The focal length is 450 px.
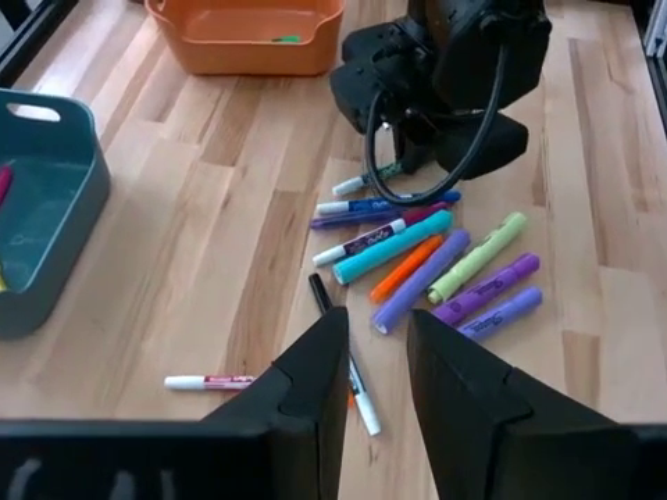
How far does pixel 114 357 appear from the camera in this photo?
35.4 centimetres

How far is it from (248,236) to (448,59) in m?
0.235

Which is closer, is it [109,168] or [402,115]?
[402,115]

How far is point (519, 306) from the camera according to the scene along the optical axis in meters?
0.366

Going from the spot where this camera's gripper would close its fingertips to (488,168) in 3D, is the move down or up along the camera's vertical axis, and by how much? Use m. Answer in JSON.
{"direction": "up", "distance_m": 0.081}

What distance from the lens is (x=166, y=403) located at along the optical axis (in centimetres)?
33.8

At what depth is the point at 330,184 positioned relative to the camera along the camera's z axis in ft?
1.466

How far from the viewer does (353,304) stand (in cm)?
38.1

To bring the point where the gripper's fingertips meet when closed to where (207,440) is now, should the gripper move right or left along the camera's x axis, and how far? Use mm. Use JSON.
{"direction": "left", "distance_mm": 22}

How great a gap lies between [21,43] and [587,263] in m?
0.647

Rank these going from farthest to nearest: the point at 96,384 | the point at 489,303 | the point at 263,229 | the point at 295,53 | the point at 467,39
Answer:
the point at 295,53, the point at 263,229, the point at 489,303, the point at 96,384, the point at 467,39

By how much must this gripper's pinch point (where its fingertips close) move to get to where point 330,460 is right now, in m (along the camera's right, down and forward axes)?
(-0.013, 0.011, -0.044)

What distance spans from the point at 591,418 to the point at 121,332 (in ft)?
1.216

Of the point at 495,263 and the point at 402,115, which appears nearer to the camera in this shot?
the point at 402,115

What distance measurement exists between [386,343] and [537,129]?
306 mm

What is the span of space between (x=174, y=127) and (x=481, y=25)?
1.140 ft

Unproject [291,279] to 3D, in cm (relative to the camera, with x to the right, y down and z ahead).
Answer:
(-3.7, 2.6, 39.2)

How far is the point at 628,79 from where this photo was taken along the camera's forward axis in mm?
541

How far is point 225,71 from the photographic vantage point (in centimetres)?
51.4

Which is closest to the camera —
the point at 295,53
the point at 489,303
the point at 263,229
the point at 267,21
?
the point at 489,303

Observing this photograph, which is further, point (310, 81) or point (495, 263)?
point (310, 81)

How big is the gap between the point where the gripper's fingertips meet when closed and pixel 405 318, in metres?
0.273

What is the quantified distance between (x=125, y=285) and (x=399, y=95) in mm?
273

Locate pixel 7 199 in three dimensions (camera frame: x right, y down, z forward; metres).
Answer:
(-0.305, -0.047, 0.426)

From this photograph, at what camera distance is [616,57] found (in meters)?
0.562

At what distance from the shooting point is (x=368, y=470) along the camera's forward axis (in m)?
0.316

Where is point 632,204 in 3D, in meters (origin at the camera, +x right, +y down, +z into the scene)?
(0.301, -0.045, 0.442)
